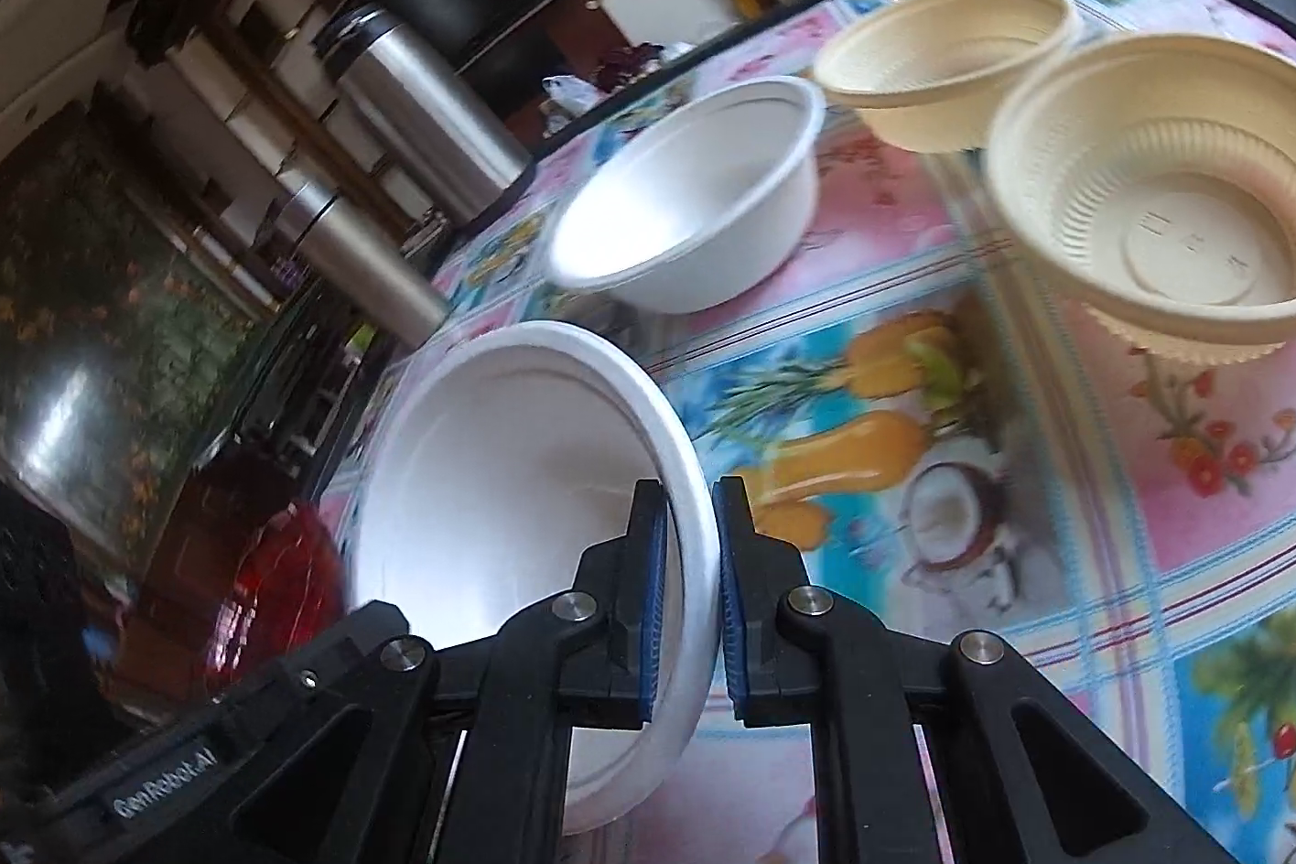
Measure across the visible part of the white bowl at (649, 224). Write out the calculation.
Actual size ~ 12.2 cm
Edge pixels: (578, 290), (822, 124)
Size in pixels = sqrt((822 - 578)**2 + (290 - 124)**2) = 295 px
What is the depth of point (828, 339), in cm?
21.4
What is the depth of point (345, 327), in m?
1.792
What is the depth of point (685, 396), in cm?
24.1
